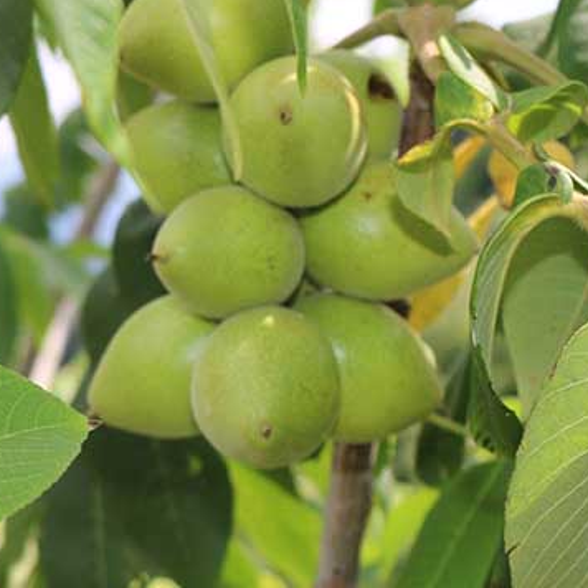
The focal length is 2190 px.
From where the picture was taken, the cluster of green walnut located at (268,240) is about 61.6 cm away.
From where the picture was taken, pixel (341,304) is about 63.2 cm away.
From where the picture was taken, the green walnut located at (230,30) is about 60.4 cm away.
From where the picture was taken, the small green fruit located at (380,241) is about 61.8 cm away.
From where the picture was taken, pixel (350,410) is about 61.9 cm away.
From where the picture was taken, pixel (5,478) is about 49.8 cm away.
